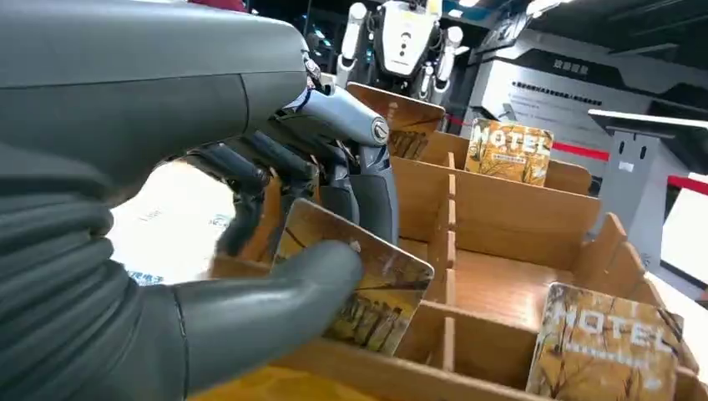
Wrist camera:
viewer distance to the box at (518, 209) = 22.0 cm.
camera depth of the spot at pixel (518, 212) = 22.1 cm.
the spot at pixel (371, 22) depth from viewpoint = 221.9 cm.
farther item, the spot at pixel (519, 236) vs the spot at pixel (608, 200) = The spot at pixel (608, 200).
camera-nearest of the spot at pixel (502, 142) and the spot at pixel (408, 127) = The spot at pixel (408, 127).
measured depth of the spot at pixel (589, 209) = 21.7 cm.
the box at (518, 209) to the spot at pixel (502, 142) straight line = 4.3 cm.
